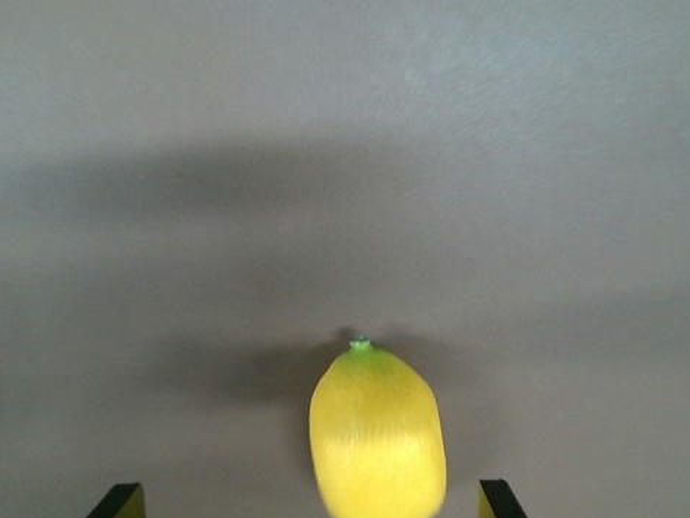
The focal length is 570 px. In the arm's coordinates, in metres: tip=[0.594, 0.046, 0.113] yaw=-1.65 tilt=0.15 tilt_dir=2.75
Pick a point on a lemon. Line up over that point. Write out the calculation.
Lemon: pixel (376, 439)
Going straight down, the gripper lands at: (333, 363)
Error right in the image ≈ 0.019 m
Error up in the image ≈ -0.021 m
Image right, in the arm's axes = (cos(yaw), sin(yaw)) = (cos(-1.65), sin(-1.65)) = (-0.079, -0.997)
Image up, in the arm's axes = (-sin(yaw), cos(yaw)) = (0.997, -0.079)
Move = error right × image right + error up × image up = 0.019 × (-0.079, -0.997) + (-0.021) × (0.997, -0.079) = (-0.022, -0.017) m
New position = tip + move = (0.594, 0.046) + (-0.022, -0.017) = (0.572, 0.029) m
Length of the move = √((-0.022)² + (-0.017)²) = 0.028 m
Lined up already (within 0.02 m)? 0.028 ≥ 0.02, so no
